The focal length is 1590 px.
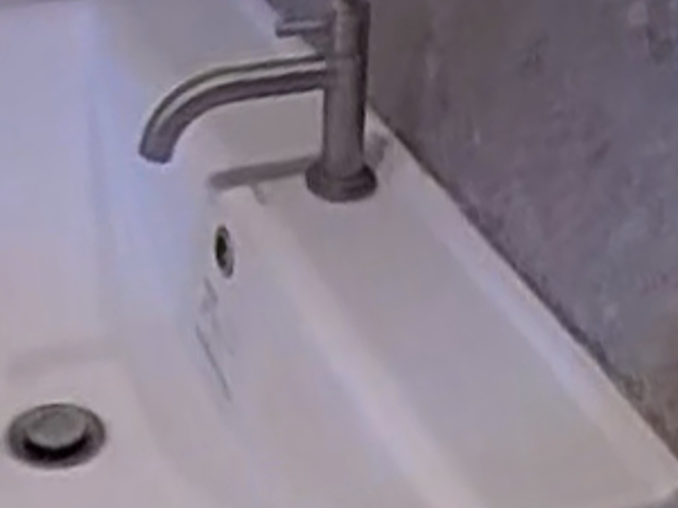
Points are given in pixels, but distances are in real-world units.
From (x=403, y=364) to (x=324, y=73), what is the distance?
18.2 cm

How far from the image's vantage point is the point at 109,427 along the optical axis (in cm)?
98.4

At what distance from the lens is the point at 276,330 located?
0.972 m

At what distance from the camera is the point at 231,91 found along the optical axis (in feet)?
3.011

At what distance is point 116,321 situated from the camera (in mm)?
995

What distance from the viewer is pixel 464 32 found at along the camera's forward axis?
35.85 inches

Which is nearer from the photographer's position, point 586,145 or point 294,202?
point 586,145

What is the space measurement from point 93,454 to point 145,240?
5.41 inches

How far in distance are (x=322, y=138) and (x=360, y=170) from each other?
3.1 centimetres

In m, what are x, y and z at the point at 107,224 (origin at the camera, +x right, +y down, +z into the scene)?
(-0.143, -0.018, 0.981)

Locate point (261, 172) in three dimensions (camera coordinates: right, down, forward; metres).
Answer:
(-0.048, -0.050, 0.980)

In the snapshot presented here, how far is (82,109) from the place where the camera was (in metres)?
0.968

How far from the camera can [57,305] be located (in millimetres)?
994

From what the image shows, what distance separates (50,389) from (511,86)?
1.150 ft

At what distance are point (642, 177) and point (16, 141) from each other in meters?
0.399

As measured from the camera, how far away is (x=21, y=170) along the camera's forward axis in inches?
38.23

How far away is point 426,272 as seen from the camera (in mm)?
940

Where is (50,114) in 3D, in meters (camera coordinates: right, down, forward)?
(-0.174, -0.085, 0.963)

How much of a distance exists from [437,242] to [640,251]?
0.184 m
